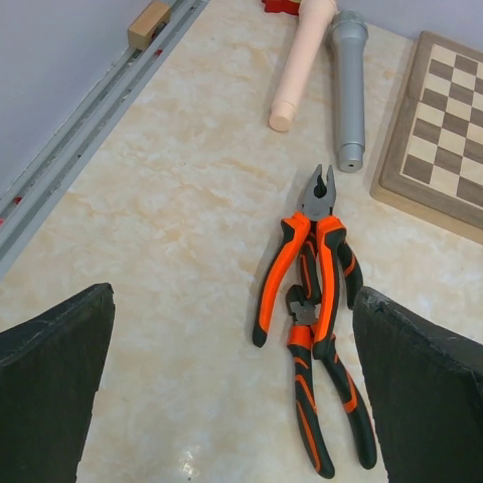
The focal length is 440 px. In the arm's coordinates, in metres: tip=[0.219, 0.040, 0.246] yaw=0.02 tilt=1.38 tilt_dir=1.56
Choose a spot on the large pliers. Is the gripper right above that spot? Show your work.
Large pliers: pixel (312, 221)
Where the gripper would land: (187, 403)
Offset right in the picture ≈ 0.108 m
Offset up in the picture ≈ 0.163 m
Picture right, in the arm's axes = (cos(yaw), sin(yaw)) = (cos(0.02), sin(0.02)) = (1.000, 0.020)
Picture up, in the arm's axes = (-sin(yaw), cos(yaw)) = (-0.020, 1.000)
Move = offset right · picture right + offset up · picture up = 0.108 · (1.000, 0.020) + 0.163 · (-0.020, 1.000) = (0.105, 0.165) m
Target = tip + move = (0.219, 0.040) + (0.105, 0.165) = (0.324, 0.205) m
Distance to move = √(0.105² + 0.165²) = 0.196 m
Lined up (within 0.02 m)? 0.196 ≥ 0.02, so no
